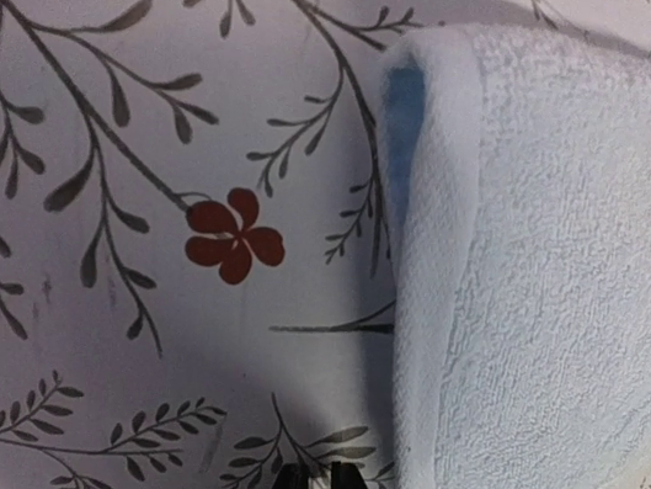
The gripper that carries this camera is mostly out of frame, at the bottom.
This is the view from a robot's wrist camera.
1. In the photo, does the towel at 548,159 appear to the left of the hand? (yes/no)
no
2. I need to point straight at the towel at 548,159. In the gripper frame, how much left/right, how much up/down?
right by 5.4 cm and up by 7.3 cm
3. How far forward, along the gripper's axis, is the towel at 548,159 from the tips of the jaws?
2.7 cm
